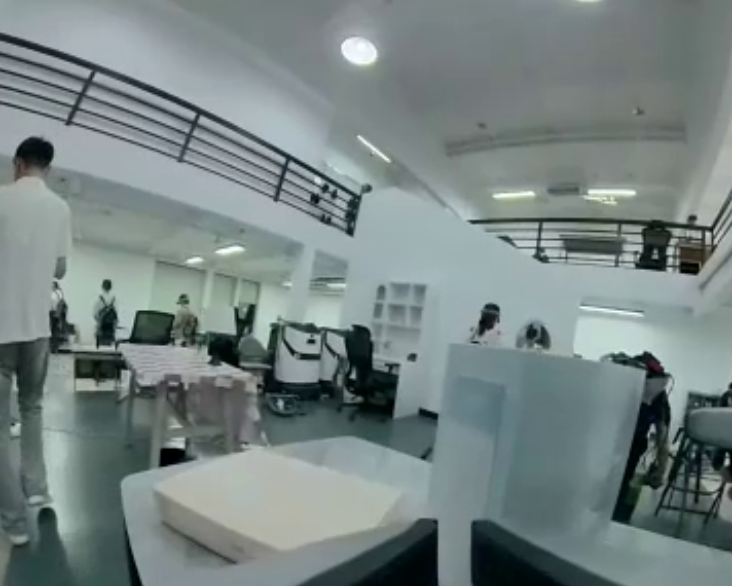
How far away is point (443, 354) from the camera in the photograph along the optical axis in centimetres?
407.7

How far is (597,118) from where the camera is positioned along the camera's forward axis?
190.59 inches

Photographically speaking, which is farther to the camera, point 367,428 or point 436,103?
point 436,103

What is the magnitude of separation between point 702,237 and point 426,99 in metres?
5.75

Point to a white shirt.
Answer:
(17,325)

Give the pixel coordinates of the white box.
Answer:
[547,434]

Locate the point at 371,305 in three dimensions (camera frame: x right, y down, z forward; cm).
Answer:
(7.7, 19.1, 504.9)

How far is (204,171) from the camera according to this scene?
13.488ft

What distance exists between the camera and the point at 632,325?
163.39 inches

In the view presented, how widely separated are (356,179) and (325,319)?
12.134 feet

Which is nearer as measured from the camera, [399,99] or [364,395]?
[364,395]

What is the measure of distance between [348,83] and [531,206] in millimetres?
5687

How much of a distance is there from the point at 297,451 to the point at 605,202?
8956 mm

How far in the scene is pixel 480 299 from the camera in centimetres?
389.6

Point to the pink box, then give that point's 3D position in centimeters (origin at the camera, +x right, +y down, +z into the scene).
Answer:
(272, 500), at (-15.0, 28.5, 39.0)

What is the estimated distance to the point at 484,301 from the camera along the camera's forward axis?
3.85 m

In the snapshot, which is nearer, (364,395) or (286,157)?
(364,395)

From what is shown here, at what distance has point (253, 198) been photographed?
462.6 cm

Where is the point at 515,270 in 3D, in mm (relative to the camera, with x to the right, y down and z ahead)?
(1860, -350, 3693)

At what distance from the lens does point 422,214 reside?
15.799 ft
